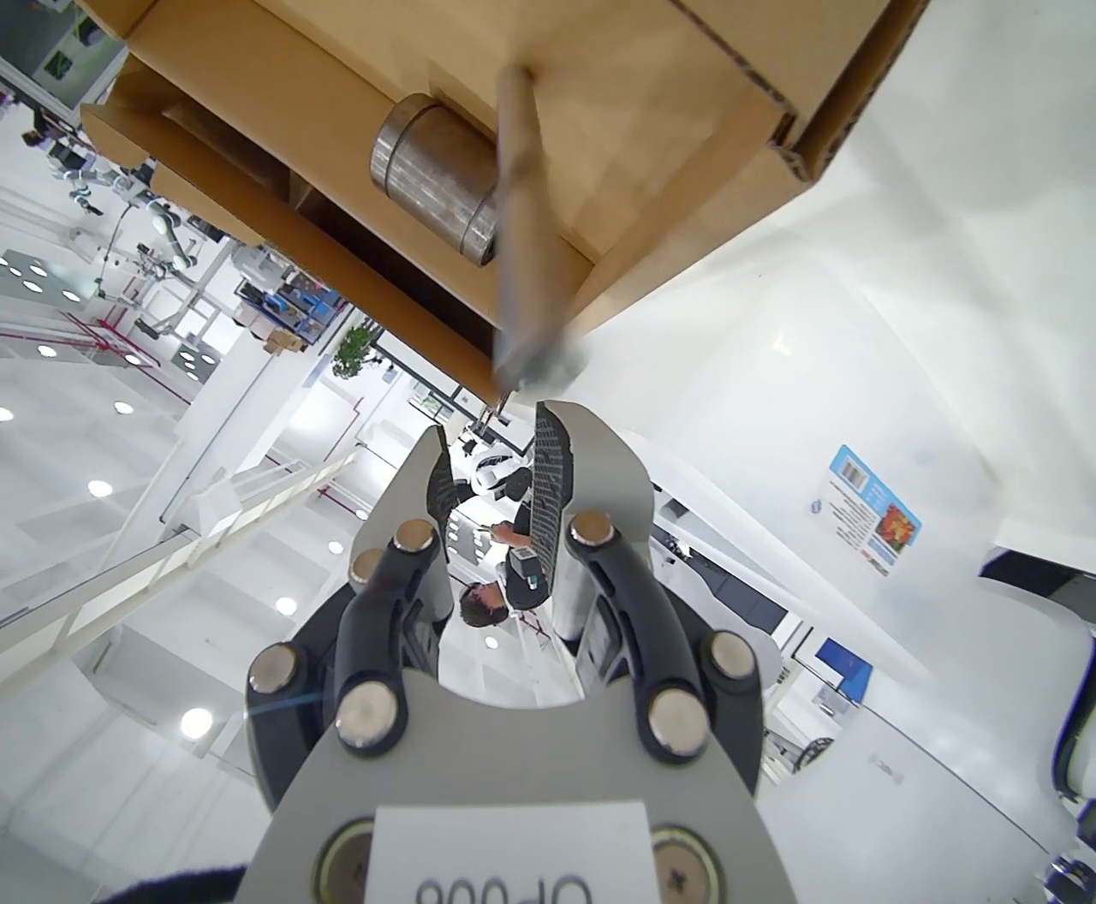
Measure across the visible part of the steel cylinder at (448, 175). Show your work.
Physical size ≈ 5.4 cm
Edge pixels: (415, 219), (484, 130)
Size in the image = sqrt((484 - 415)^2 + (219 - 130)^2) = 113 px
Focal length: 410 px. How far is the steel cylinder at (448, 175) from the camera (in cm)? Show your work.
Distance from the camera = focal length * physical size / size in the image = 410 * 5.4 / 113 = 19.6 cm
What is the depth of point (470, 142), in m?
0.185
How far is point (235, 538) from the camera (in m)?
4.000
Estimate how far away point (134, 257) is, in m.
4.190
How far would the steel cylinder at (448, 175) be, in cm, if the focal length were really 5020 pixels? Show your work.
Distance from the camera = focal length * physical size / size in the image = 5020 * 5.4 / 113 = 239.9 cm
